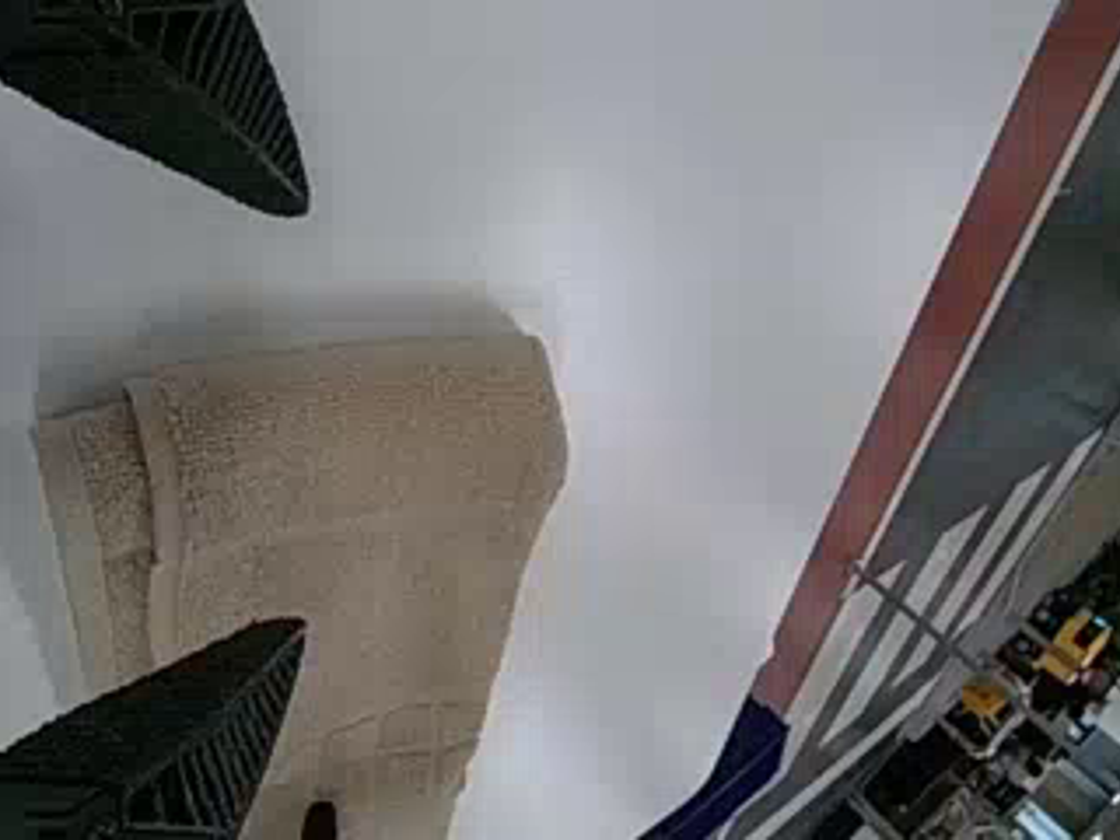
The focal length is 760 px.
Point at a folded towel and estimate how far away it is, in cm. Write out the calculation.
Location: (376, 456)
Edge pixels: (68, 617), (518, 580)
Size in pixels = √((518 - 68)² + (617 - 580)²) = 452 px
Actual size ≈ 17.2 cm
Distance from the camera = focal length · actual size / size in pixels = 760 · 17.2 / 452 = 28.9 cm
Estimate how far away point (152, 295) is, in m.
0.215
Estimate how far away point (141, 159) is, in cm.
19.4
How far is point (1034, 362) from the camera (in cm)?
358.6
